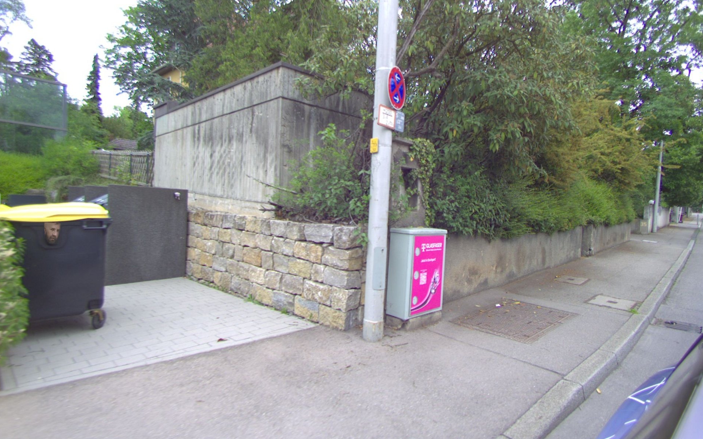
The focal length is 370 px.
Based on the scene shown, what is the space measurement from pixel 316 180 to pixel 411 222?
1328 mm

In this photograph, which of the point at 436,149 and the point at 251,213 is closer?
the point at 436,149

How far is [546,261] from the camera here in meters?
8.11

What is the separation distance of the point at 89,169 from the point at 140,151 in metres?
5.20

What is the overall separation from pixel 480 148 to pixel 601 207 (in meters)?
8.18

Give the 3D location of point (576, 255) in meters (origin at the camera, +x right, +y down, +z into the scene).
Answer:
(5.87, 0.91, 9.68)

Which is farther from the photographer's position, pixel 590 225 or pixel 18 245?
pixel 590 225

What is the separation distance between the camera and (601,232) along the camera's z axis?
37.5 ft

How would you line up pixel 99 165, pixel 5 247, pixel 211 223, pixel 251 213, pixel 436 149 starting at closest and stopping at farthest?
pixel 5 247 < pixel 436 149 < pixel 251 213 < pixel 211 223 < pixel 99 165

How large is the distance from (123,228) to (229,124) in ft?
8.30

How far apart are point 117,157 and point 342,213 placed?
416 inches

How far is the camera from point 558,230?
857 centimetres

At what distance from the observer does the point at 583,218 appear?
32.2 ft

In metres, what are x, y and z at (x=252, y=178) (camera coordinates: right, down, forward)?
(-1.66, -0.66, 6.14)

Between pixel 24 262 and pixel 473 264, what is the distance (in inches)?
220

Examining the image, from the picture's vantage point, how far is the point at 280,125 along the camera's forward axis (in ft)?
18.6

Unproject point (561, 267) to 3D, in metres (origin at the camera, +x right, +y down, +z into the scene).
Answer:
(4.69, 1.03, 8.27)

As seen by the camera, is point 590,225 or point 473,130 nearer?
point 473,130

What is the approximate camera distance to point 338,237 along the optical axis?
13.6 ft

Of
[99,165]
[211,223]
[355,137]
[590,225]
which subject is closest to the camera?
[355,137]

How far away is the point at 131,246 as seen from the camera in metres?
6.30

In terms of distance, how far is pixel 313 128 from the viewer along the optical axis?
606 cm

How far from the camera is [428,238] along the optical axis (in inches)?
169
